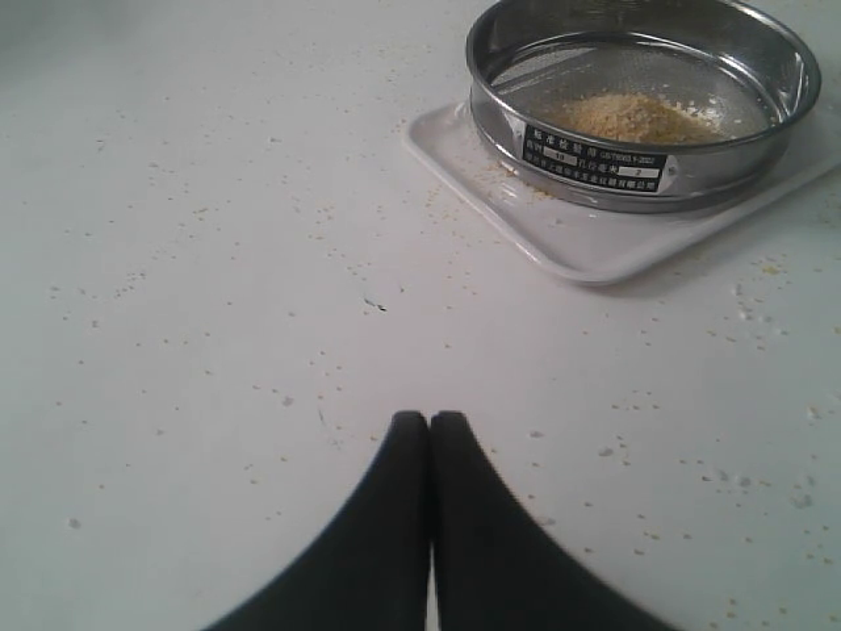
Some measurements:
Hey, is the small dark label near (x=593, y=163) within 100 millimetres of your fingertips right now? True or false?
false
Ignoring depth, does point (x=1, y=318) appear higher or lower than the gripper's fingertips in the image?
higher
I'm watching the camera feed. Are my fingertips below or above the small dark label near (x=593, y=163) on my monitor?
below
